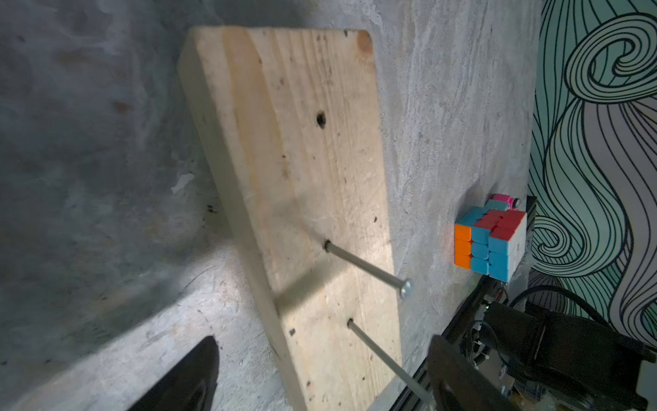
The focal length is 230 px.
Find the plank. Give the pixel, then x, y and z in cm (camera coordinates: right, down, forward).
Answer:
(300, 160), at (-1.1, -1.6, 9.2)

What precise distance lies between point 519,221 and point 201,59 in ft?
1.015

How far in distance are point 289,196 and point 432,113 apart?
0.593 ft

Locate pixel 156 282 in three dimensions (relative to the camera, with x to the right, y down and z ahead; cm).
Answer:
(-7.6, 3.2, 10.0)

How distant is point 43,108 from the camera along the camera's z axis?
0.245 feet

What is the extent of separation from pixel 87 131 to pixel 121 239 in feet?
0.127

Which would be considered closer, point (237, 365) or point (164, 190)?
point (164, 190)

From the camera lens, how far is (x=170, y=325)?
0.106 m

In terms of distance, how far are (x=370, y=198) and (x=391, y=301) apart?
2.68 inches

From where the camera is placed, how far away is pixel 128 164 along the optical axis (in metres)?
0.089

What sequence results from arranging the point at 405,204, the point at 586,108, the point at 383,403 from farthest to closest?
the point at 586,108 > the point at 383,403 > the point at 405,204

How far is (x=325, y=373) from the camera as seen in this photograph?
120 mm

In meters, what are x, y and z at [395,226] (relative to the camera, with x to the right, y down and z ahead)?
(0.058, 0.017, 0.205)

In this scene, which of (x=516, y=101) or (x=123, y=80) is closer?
(x=123, y=80)

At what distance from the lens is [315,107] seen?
3.67 inches

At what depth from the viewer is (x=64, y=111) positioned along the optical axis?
0.254 feet

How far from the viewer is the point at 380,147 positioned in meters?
0.120

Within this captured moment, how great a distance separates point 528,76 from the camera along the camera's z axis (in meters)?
0.365
